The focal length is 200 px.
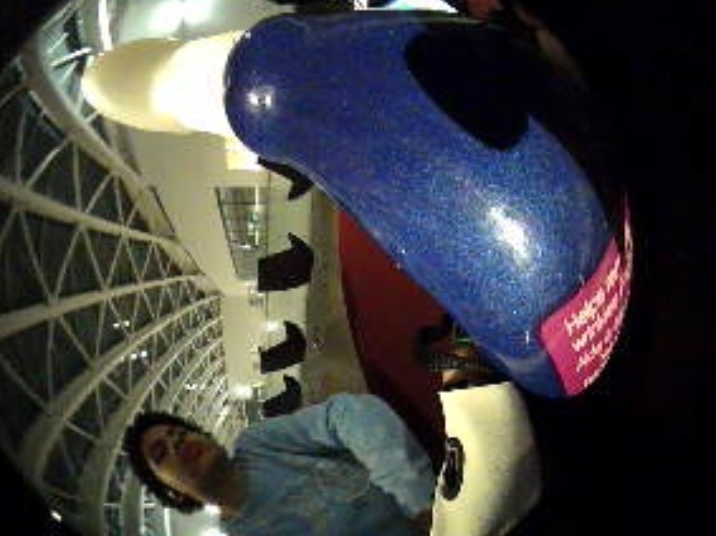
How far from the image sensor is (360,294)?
0.44 meters

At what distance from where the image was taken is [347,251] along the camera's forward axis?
500mm

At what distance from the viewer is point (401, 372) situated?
1.064 ft

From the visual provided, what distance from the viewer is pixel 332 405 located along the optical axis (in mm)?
349

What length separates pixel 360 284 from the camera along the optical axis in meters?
0.45

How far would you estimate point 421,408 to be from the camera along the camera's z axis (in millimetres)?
274

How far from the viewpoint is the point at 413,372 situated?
30.0 cm

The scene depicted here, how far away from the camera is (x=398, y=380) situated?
1.073 feet

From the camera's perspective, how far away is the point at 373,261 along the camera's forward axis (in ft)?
1.36
